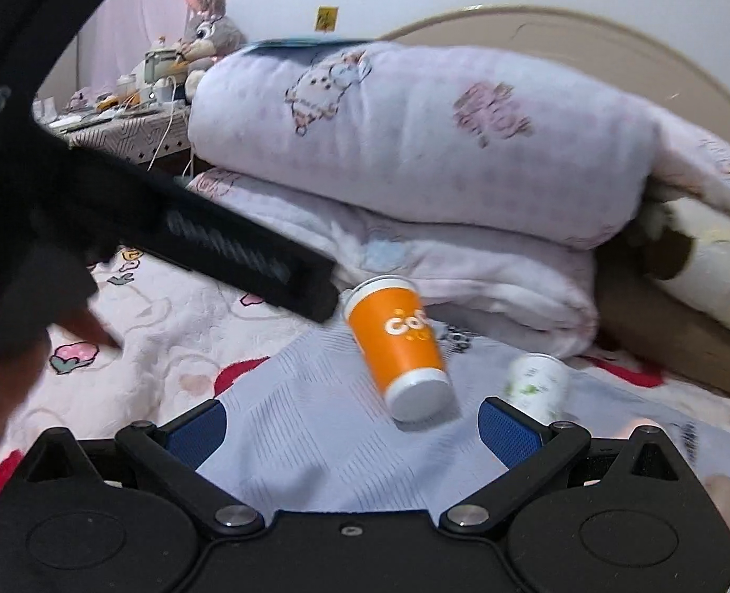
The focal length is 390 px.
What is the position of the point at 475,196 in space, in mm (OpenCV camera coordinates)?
(118, -107, 400)

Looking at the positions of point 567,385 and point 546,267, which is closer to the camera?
point 567,385

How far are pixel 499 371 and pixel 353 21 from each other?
1.037 metres

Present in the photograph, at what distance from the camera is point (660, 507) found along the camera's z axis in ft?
0.159

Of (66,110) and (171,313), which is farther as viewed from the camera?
(66,110)

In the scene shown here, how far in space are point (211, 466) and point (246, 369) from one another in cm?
14.3

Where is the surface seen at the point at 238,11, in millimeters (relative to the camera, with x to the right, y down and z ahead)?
(-429, -1007, 1057)

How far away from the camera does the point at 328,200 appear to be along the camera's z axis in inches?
20.12

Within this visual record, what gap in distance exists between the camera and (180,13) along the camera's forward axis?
122.9cm

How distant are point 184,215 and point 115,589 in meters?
0.084

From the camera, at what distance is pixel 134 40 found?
138.7 cm

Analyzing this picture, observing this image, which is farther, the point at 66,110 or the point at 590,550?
the point at 66,110

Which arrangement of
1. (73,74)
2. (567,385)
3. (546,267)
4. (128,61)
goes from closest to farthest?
(567,385) → (546,267) → (128,61) → (73,74)

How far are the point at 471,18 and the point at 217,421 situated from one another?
3.215 feet

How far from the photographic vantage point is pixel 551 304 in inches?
15.75

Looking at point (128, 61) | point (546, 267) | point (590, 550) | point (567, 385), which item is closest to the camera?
point (590, 550)

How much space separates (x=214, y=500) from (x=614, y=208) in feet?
1.434

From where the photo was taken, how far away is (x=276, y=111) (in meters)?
0.441

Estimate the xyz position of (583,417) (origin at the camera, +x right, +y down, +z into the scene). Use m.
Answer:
(0.231, 0.124, 0.352)

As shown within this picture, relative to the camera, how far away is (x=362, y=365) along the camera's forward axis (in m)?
0.406

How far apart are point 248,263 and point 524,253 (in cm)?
38.6

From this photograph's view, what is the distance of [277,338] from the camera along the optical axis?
45.7 cm

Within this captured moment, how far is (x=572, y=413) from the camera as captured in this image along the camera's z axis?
1.176ft
